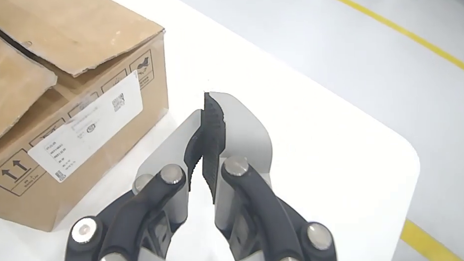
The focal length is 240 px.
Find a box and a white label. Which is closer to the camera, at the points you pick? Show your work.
Box: at (29, 81), depth: about 20.3 cm
White label: at (76, 141), depth: about 24.3 cm
Comparison: 20.3 < 24.3
Closer: box
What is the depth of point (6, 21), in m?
0.253
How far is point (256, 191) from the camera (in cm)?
7.8
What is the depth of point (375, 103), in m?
1.268
